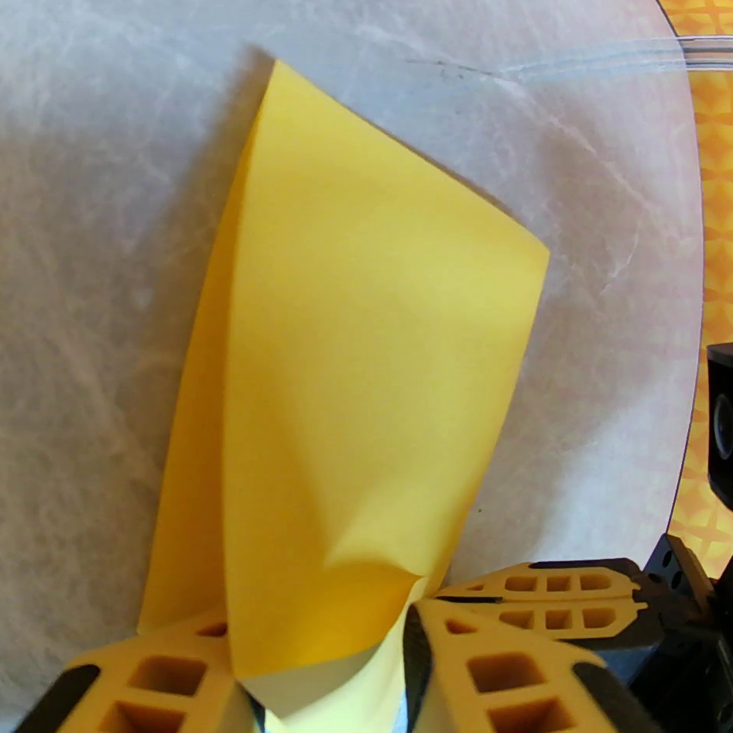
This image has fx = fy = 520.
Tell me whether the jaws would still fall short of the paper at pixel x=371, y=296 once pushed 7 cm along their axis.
no
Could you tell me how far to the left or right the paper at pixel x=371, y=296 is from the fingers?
right by 1.7 cm
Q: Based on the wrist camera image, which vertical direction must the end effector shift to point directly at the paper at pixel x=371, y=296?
up
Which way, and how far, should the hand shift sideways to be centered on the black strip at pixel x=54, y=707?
left by 3.2 cm
